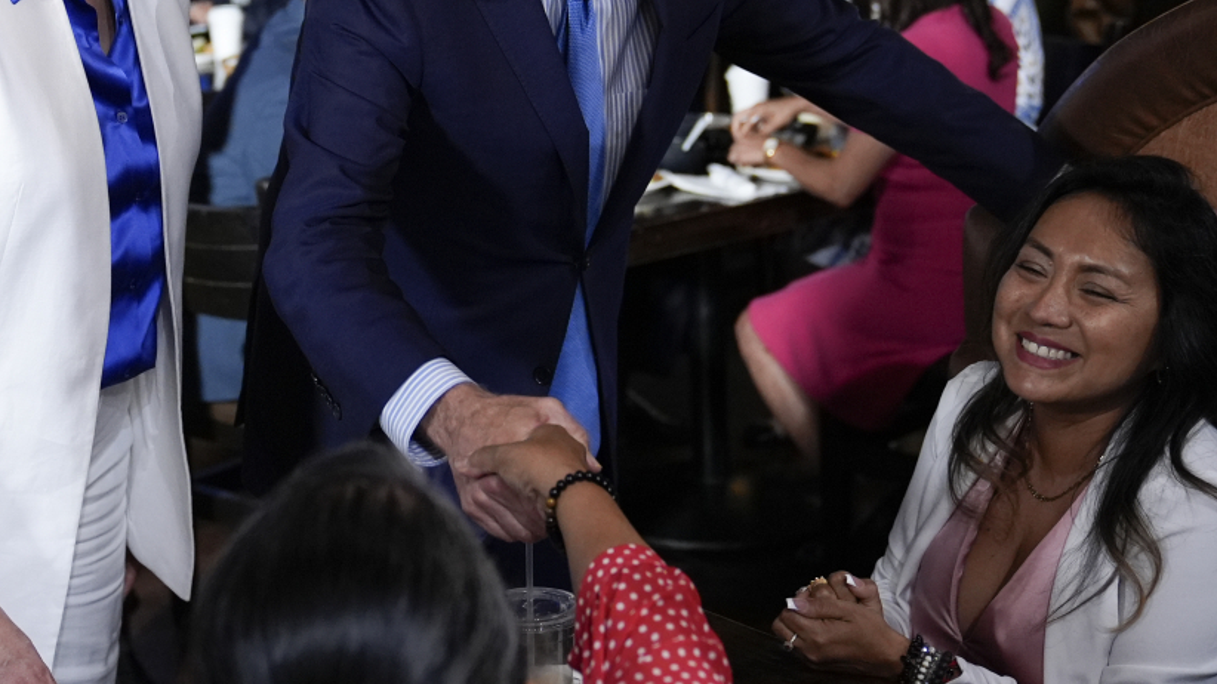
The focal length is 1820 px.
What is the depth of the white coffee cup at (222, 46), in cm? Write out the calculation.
Edge pixels: (222, 4), (222, 88)
Real size ≈ 24.4 cm
Size in the image = 88 − 4 = 84 px
Depth = focal length × real size / size in the image = 1820 × 24.4 / 84 = 528.7 cm
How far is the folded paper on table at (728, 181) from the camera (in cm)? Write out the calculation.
Edge pixels: (657, 173), (801, 188)
Real size ≈ 29.6 cm
Size in the image = √((801 − 657)² + (188 − 173)²) = 145 px
Depth = focal length × real size / size in the image = 1820 × 29.6 / 145 = 371.5 cm
